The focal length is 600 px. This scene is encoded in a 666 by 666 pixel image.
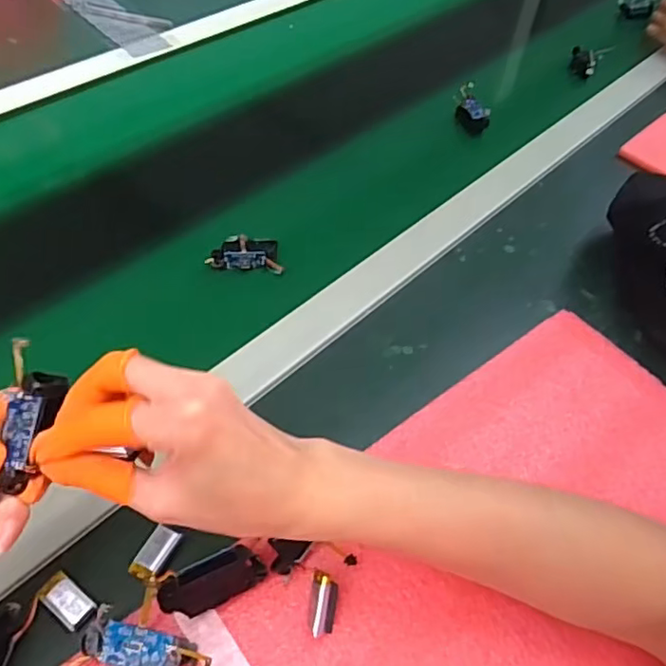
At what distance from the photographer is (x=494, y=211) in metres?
0.575

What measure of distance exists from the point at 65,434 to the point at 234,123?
483 millimetres

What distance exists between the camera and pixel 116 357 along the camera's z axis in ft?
0.877

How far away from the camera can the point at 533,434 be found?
41.3cm

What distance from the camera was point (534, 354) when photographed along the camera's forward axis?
0.452 m

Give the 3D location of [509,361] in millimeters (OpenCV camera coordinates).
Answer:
(131, 21, 444)

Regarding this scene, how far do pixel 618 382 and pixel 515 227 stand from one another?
0.615ft

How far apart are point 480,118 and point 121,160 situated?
0.389 metres

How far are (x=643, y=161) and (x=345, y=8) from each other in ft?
1.554

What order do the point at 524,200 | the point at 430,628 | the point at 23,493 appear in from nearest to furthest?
the point at 23,493
the point at 430,628
the point at 524,200

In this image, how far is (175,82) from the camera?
681 mm

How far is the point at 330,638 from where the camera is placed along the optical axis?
32.1 cm

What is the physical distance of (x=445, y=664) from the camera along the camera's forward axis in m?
0.319

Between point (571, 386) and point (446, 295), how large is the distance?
0.416 feet

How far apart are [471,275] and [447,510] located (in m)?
0.282

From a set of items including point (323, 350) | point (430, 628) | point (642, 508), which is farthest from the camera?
point (323, 350)

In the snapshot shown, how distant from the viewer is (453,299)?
1.663 ft

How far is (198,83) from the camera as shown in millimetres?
681

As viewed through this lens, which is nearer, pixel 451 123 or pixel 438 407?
pixel 438 407

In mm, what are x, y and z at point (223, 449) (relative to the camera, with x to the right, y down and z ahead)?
(-46, 49, 251)

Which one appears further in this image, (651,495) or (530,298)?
(530,298)

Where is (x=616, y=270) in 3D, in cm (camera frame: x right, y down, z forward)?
(24.7, -5.4, 52.3)

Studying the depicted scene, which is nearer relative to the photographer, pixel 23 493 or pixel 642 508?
pixel 23 493
